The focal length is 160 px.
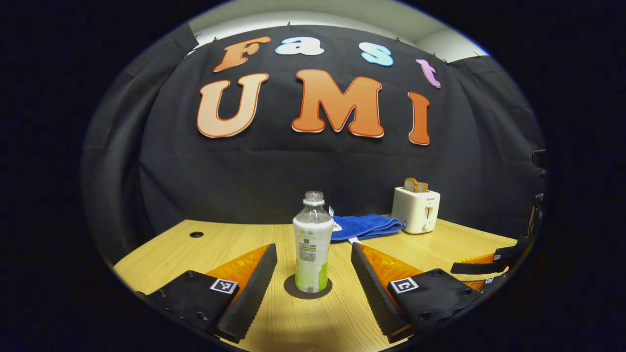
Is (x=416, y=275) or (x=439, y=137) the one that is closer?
(x=416, y=275)

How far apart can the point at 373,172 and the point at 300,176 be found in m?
0.27

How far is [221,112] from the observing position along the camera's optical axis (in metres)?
0.46

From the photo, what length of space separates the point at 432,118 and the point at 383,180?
44.5 centimetres

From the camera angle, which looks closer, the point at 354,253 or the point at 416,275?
the point at 416,275

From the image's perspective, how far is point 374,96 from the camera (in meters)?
0.49

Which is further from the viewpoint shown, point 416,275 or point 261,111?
point 261,111

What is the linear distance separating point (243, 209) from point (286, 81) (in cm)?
55.0

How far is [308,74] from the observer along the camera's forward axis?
464 mm

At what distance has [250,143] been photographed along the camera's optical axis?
47.5cm

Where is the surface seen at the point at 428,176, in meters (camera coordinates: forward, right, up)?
(0.558, 0.522, 0.011)

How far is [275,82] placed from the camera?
1.518 ft

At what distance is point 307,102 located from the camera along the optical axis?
0.47 metres

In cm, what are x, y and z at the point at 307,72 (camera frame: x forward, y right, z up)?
(46.4, -1.6, 45.5)

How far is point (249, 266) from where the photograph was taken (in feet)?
0.31

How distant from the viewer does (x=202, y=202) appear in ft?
1.57

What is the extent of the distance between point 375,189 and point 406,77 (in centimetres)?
63.9

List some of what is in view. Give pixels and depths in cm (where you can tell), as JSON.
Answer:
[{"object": "water bottle", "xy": [313, 243]}, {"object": "dark round coaster", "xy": [309, 295], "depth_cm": 18.5}, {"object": "wooden table", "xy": [161, 254]}]
